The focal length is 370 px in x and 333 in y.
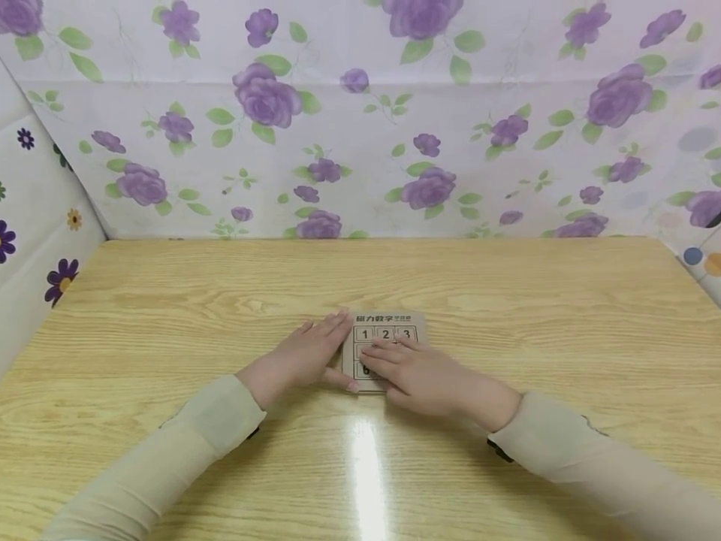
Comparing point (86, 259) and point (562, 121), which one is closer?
point (562, 121)

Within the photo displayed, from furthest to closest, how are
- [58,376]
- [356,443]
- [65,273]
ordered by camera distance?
1. [65,273]
2. [58,376]
3. [356,443]

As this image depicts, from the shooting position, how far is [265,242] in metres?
0.659

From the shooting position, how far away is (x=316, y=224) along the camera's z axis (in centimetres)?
64.0

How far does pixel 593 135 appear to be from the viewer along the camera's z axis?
1.792 feet

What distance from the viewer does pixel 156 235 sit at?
64.7 cm

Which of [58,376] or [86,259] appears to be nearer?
[58,376]

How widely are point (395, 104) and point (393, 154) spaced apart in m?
0.079

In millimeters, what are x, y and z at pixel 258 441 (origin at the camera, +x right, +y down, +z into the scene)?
(-117, 219, 417)

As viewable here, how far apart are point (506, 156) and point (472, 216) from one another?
12.3 cm

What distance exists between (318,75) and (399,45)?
0.100 m

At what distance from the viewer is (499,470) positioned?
0.409 m

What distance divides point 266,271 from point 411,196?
0.275m

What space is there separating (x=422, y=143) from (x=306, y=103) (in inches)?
6.79

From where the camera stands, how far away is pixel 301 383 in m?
0.403

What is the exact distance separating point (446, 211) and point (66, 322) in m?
0.623

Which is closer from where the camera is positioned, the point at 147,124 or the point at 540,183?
the point at 147,124

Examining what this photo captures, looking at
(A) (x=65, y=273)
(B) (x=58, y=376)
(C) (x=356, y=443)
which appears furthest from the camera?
(A) (x=65, y=273)

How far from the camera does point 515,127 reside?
1.707ft

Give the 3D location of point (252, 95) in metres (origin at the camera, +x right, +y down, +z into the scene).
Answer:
(-0.138, -0.249, 0.464)

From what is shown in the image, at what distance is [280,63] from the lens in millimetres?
438

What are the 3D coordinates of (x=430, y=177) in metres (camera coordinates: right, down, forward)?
(0.106, -0.159, 0.574)

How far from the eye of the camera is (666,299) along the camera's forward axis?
59.5 centimetres
